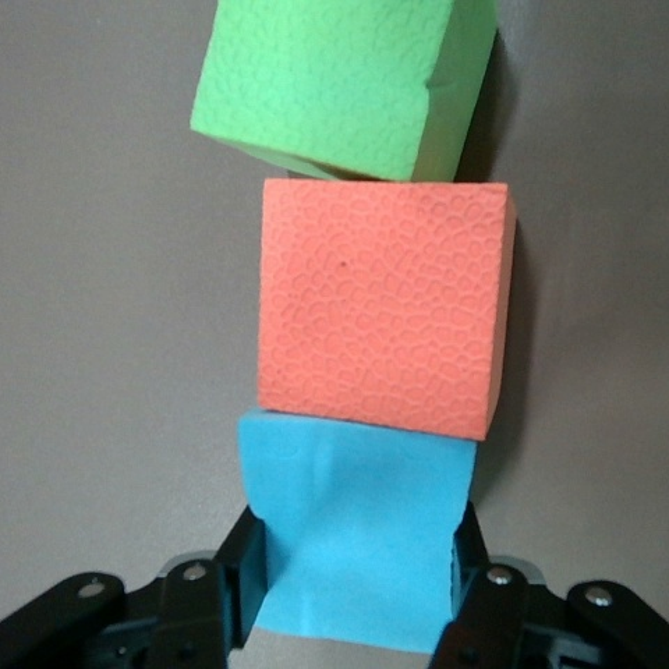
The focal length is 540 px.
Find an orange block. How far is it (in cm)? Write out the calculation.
Location: (385, 278)
Opposite edges: (381, 424), (390, 182)
Span in the image = √((390 − 381)² + (424 − 182)²) = 242 px
Actual span ≈ 6.1 cm
Distance = focal length × actual span ÷ span in the image = 540 × 6.1 ÷ 242 = 13.6 cm
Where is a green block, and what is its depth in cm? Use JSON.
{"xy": [332, 89], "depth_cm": 13.0}
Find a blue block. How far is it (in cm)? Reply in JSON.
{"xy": [360, 502], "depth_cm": 14.0}
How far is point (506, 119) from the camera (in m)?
0.181
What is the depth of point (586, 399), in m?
0.193
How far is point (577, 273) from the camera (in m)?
0.187
